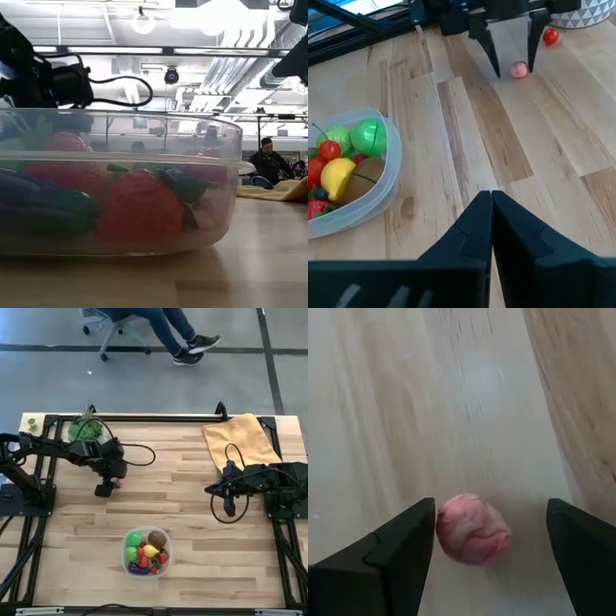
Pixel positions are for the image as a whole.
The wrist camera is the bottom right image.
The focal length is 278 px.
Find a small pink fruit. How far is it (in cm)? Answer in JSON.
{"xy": [473, 529], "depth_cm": 9.5}
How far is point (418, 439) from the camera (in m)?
0.113
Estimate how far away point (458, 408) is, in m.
0.115
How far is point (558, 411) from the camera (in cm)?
11.5
